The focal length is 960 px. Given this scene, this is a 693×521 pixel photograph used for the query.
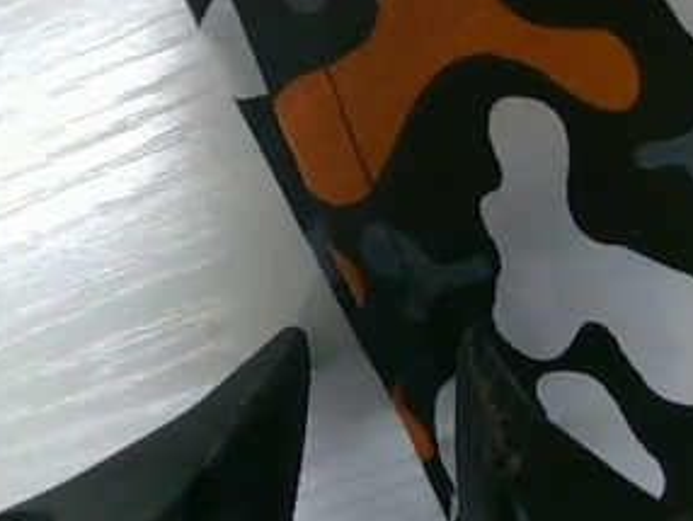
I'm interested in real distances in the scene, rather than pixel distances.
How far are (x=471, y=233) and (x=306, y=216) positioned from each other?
1.00 inches

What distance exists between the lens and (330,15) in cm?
13.8

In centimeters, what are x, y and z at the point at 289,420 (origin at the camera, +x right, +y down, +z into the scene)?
(-0.8, 2.2, 13.0)

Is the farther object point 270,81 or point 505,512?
point 270,81

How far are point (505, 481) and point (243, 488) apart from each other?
0.090 feet

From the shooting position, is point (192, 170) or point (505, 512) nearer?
point (505, 512)

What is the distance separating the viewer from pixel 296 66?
0.140 metres

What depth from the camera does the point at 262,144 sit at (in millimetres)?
144

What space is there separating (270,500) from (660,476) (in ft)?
0.254

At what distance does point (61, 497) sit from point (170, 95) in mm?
73

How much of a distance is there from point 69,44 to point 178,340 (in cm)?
4.8

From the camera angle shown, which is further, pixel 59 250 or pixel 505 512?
pixel 59 250

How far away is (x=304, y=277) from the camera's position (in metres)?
0.151

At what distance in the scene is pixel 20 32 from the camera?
14.0cm

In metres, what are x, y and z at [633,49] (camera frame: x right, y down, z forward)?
(0.043, -0.031, 0.138)

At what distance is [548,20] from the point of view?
13.7 cm

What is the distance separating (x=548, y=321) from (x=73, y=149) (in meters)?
0.078

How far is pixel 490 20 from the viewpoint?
13.7cm

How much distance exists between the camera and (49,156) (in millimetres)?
146

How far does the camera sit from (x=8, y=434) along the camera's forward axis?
0.160 m

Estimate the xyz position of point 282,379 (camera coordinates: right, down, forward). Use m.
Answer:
(-0.008, 0.015, 0.125)
